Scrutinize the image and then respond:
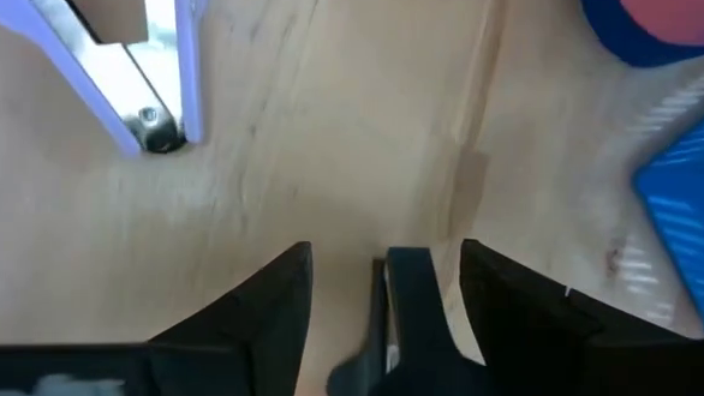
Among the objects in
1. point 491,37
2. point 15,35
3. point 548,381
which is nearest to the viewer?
point 548,381

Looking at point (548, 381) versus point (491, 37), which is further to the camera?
point (491, 37)

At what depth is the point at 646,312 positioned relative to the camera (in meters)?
0.151

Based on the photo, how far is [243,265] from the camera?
11.7cm

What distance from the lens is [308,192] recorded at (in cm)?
12.0

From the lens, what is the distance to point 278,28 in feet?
0.378

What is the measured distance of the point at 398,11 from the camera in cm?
12.3

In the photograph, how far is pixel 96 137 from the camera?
0.107 m

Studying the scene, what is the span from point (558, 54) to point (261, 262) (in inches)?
4.86

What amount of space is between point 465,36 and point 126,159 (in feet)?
0.362

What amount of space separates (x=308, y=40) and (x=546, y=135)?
88 millimetres

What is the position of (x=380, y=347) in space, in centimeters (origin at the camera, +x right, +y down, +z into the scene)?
(0.9, 4.9, 12.7)

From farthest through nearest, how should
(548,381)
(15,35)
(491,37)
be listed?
(491,37), (15,35), (548,381)

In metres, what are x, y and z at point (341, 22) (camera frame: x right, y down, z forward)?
(-0.003, -0.054, 0.119)

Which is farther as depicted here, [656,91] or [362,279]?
[656,91]

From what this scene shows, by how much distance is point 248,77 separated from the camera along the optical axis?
4.50 inches

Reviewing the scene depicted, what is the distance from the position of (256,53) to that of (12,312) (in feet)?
0.317

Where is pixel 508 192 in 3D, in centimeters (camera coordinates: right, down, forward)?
(5.5, -0.2, 13.5)

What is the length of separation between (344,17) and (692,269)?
5.97 inches

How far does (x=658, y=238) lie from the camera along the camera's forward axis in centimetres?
14.9

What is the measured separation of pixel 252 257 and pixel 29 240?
0.058m

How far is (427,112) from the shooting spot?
0.416 feet
